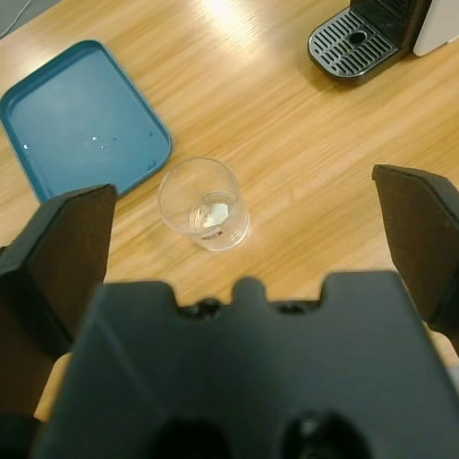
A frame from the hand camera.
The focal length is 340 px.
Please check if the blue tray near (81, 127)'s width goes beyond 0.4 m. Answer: No
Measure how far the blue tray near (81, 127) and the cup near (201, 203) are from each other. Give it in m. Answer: Estimated: 0.197 m.
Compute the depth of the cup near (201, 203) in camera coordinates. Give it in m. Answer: Its depth is about 0.367 m.
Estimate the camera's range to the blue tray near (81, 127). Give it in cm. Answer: About 42.8 cm from the camera.
